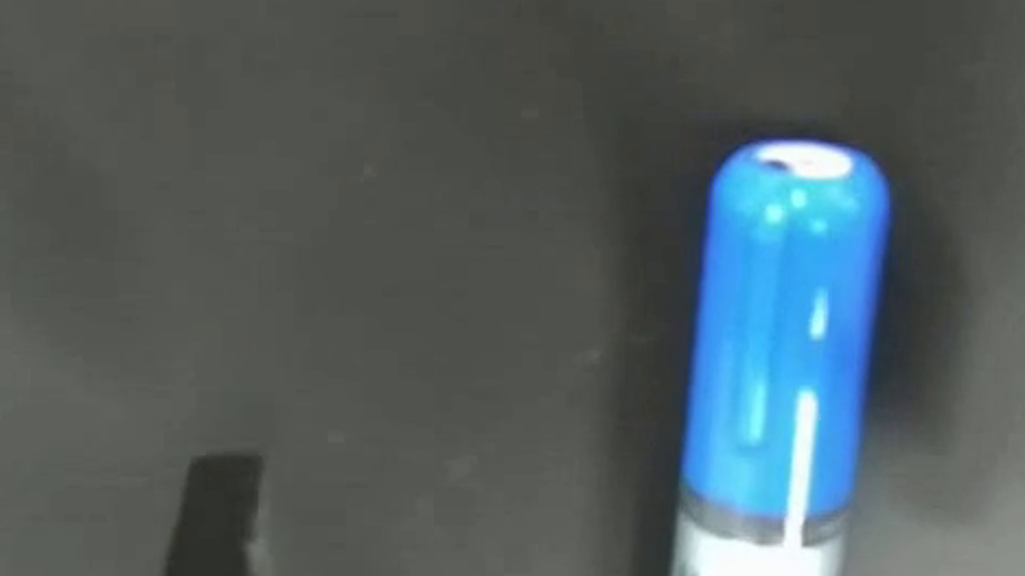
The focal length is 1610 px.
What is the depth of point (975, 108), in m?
0.168
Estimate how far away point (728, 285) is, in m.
0.164
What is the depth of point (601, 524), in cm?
19.1
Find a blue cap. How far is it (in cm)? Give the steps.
Position in the image: (796, 220)
Edge pixels: (759, 515), (808, 144)
Size in pixels = sqrt((808 - 759)^2 + (515 - 144)^2) = 374 px
True size: about 3.9 cm
Distance from the camera = focal length * true size / size in pixels = 1610 * 3.9 / 374 = 16.8 cm
